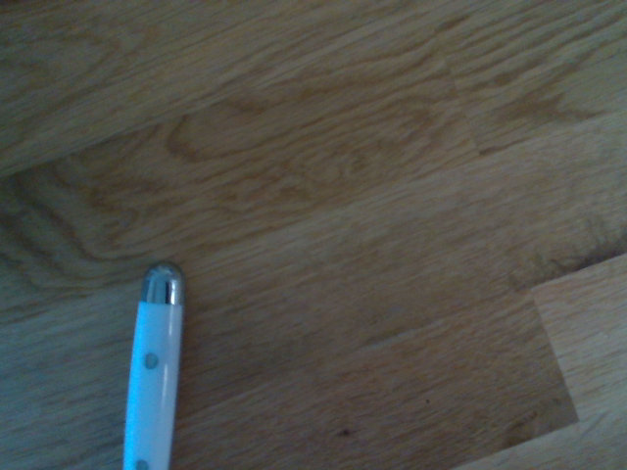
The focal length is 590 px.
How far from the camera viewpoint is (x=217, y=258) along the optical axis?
8.61 inches

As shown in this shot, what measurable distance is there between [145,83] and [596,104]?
0.168 meters

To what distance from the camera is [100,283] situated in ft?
0.714

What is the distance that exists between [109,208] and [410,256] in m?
0.112

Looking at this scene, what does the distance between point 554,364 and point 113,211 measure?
0.559ft

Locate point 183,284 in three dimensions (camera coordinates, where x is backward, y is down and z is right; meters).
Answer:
(-0.212, 0.020, -0.047)

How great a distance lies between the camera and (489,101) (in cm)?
22.3

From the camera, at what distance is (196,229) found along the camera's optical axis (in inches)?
8.62

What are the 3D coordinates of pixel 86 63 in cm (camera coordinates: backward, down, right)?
(-22.2, -6.2, -8.4)

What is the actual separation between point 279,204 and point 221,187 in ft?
0.073

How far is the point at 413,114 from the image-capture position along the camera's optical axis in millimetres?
222

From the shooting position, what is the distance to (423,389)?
217 millimetres

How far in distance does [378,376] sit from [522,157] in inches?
3.82

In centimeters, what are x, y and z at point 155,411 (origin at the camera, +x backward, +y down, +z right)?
(-20.3, 6.2, -5.4)

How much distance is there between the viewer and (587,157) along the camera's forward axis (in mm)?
222

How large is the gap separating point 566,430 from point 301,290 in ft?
0.356

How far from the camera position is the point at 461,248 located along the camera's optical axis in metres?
0.220

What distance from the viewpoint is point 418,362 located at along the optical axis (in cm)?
21.8
